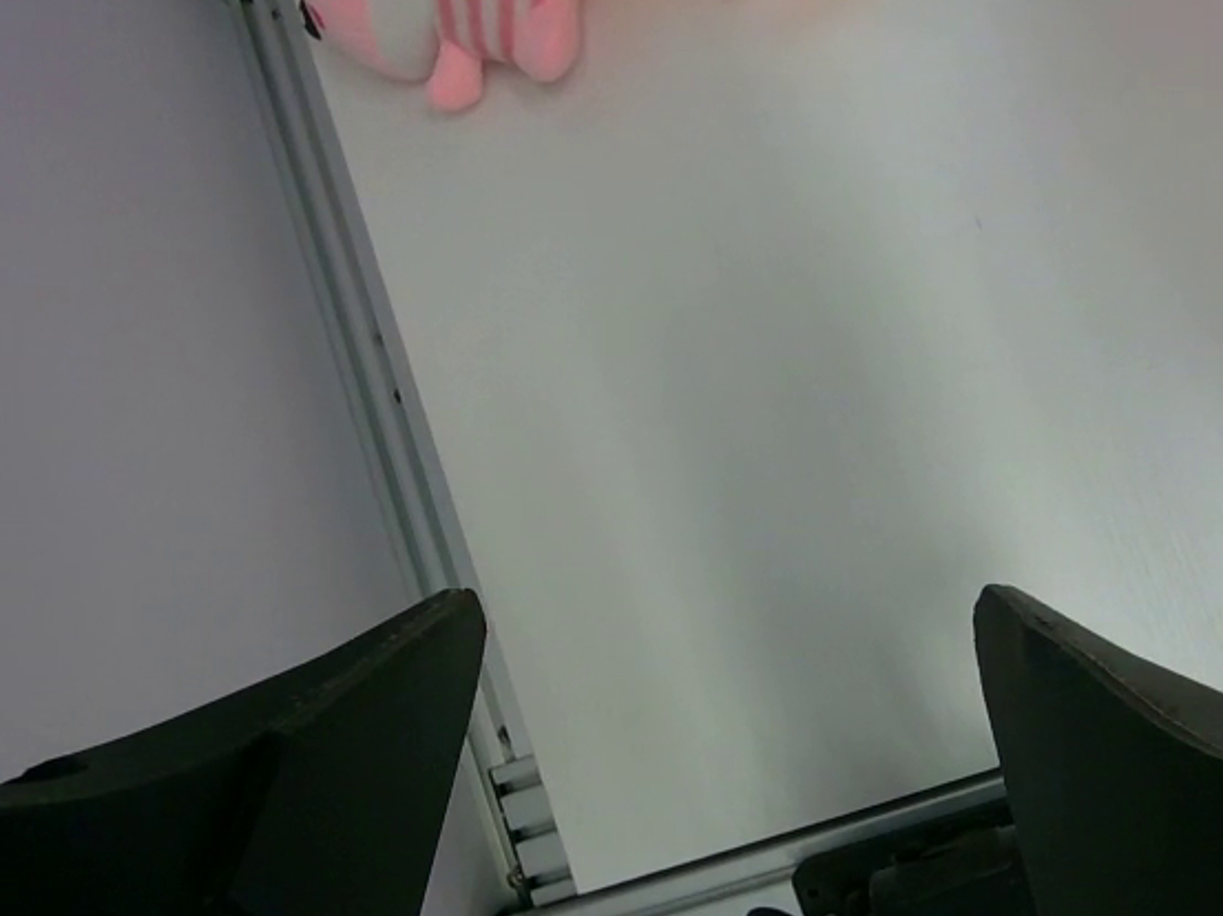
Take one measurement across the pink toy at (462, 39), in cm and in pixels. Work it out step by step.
Actual span ~ 15.6 cm
Opposite edges: (328, 39), (580, 39)
Apparent span = 580 - 328 = 252 px
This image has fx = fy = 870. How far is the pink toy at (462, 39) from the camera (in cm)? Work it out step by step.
Distance from the camera = focal length * actual span / apparent span = 870 * 15.6 / 252 = 53.9 cm
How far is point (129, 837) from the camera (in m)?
0.064
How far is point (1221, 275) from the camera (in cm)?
43.2
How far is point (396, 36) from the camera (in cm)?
51.1
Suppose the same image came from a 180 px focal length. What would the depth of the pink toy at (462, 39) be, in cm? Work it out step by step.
Distance from the camera = focal length * actual span / apparent span = 180 * 15.6 / 252 = 11.1 cm
